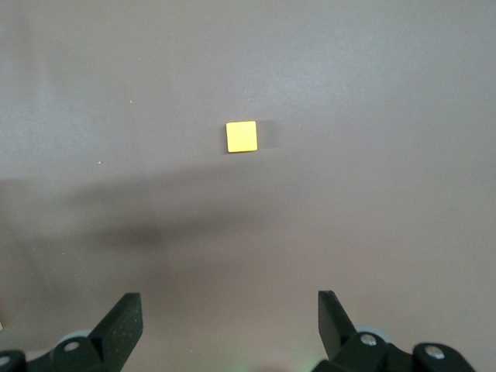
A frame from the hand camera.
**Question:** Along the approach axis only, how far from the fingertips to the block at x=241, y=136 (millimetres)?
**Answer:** 384 millimetres.

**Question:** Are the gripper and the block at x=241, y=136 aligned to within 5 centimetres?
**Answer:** No.

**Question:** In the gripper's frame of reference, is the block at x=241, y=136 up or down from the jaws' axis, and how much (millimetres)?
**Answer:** Up by 105 millimetres.

